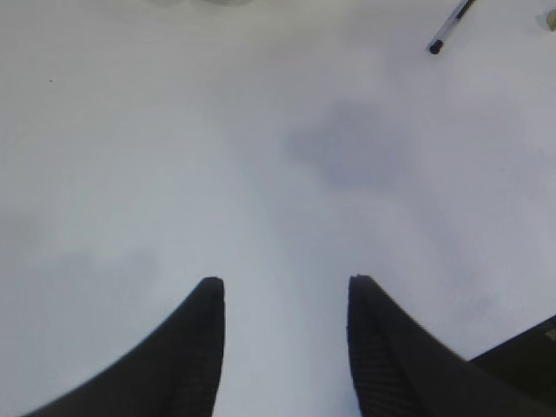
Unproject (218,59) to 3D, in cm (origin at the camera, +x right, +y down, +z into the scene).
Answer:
(-5.3, -11.7, 37.4)

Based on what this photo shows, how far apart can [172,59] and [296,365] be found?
0.27 meters

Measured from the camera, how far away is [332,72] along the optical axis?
1.205 ft

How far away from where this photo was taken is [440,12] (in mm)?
374

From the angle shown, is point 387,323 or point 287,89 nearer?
point 387,323

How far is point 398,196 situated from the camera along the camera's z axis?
1.127 feet

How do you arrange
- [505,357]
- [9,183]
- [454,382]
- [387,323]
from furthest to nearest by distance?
[9,183] > [505,357] > [387,323] > [454,382]

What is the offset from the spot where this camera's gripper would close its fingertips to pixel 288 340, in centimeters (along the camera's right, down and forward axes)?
(0.5, 8.0, 20.6)

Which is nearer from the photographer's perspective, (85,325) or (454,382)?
(454,382)

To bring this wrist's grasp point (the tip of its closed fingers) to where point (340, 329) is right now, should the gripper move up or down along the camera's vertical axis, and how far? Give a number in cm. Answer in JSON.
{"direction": "down", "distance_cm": 7.2}

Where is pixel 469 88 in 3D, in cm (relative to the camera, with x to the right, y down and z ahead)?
(15.9, -8.8, 35.9)

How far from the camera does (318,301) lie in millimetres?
331

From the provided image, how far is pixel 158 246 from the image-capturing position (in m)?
0.34

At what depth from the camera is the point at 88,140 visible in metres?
0.36

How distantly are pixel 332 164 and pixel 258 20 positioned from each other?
0.480 feet

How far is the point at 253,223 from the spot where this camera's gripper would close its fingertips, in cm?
22.6

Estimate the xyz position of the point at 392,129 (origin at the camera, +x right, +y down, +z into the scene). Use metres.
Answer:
(0.094, -0.054, 0.355)

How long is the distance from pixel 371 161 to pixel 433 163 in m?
0.05

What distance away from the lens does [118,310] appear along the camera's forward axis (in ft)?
1.10

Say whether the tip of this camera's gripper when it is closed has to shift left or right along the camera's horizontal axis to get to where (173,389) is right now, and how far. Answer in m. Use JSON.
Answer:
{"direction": "left", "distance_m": 0.020}

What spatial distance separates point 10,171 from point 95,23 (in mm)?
148

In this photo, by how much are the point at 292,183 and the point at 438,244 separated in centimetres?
12.4

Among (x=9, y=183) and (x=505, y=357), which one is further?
(x=9, y=183)

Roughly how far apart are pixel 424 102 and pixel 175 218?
227mm

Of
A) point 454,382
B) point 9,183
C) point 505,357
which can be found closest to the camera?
point 454,382

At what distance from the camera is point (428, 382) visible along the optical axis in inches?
2.76

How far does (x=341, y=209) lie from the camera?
0.34 metres
